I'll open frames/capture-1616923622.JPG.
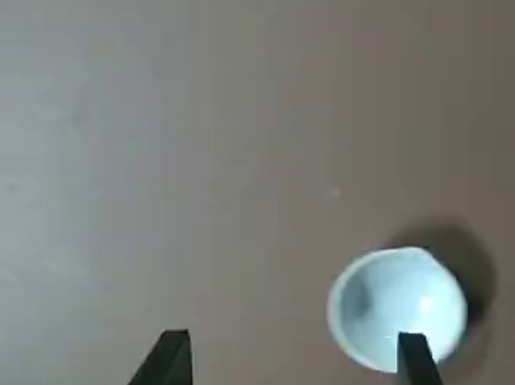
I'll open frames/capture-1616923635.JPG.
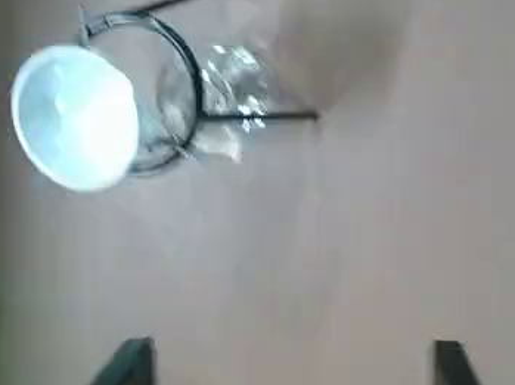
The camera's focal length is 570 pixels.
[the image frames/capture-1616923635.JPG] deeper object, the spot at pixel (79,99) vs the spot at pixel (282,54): the spot at pixel (282,54)
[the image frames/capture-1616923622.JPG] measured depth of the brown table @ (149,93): 0.31 m
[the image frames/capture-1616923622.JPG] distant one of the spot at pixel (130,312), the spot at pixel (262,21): the spot at pixel (130,312)
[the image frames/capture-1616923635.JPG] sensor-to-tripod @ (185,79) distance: 0.42 m
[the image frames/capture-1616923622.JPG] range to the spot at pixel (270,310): 0.32 m
